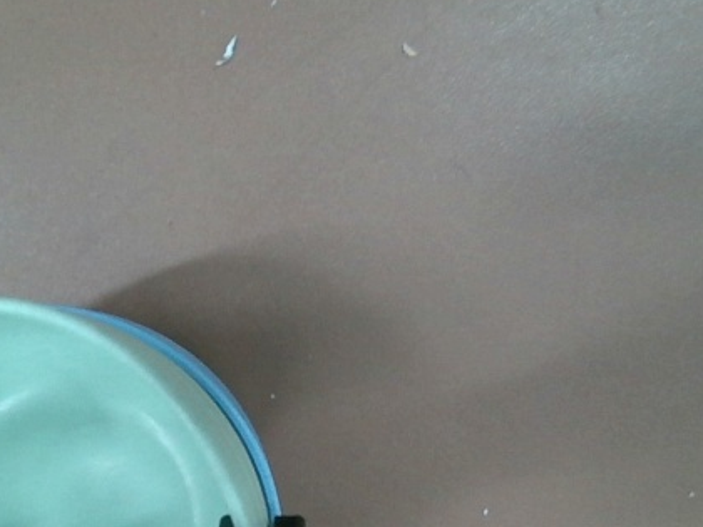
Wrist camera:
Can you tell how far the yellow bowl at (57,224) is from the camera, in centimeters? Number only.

not in view

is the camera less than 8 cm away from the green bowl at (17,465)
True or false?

false

